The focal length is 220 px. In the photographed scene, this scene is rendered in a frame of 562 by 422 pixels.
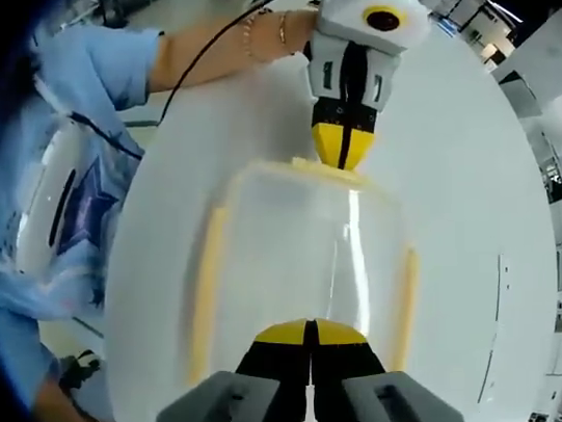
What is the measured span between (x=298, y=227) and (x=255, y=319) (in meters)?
0.10

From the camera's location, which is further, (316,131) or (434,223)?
(434,223)

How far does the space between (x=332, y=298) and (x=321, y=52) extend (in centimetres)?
22.4

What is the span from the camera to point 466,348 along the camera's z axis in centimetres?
18.2

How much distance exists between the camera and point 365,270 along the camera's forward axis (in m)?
0.21

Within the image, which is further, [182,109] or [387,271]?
[182,109]

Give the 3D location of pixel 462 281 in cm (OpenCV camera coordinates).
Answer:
(25.1, 9.6, 21.6)

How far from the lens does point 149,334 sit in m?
0.17

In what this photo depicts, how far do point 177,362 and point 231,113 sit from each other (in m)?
0.29

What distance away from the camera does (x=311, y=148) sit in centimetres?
24.9

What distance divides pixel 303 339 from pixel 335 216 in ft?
0.52

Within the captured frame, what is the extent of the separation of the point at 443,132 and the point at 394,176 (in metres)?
0.19

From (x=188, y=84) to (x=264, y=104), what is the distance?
12.2 centimetres

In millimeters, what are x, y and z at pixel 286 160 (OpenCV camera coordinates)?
(5, -56, 239)

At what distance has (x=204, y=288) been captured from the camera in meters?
0.19

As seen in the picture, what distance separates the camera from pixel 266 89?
273mm

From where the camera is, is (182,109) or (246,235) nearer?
(246,235)

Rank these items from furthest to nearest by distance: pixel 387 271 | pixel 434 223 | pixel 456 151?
1. pixel 456 151
2. pixel 434 223
3. pixel 387 271

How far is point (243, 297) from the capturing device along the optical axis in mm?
190

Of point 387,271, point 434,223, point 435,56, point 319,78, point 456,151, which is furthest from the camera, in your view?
point 435,56

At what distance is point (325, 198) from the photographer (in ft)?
0.76

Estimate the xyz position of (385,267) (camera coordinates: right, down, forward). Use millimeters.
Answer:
(113, 61, 213)

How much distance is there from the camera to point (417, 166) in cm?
26.4
